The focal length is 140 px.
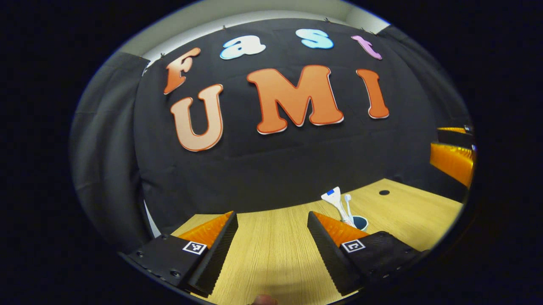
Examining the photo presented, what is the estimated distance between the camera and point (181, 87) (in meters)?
0.405

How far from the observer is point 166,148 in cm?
46.3

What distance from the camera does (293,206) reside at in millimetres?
522

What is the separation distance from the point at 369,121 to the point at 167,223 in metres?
1.213

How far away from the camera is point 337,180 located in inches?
18.87

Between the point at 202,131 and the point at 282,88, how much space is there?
33.4 cm

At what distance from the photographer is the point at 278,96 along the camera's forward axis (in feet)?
1.365

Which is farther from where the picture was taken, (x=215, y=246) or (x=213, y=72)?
(x=213, y=72)

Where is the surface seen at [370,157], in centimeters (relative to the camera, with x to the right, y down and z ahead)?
(40.6, 1.0, 44.8)

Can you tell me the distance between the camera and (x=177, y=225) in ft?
1.755

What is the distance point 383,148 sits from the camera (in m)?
0.435

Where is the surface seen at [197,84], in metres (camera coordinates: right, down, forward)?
(-0.285, -0.313, 0.403)

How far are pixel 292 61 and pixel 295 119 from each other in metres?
0.261

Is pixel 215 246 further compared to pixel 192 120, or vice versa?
pixel 192 120

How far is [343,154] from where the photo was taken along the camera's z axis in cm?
46.0

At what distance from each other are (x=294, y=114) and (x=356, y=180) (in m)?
0.393

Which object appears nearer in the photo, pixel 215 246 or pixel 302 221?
pixel 215 246

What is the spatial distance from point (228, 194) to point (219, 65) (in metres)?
0.583

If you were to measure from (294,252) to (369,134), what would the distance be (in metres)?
0.538

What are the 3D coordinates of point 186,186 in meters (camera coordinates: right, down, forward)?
(-0.373, 0.157, 0.499)

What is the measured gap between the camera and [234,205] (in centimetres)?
51.2
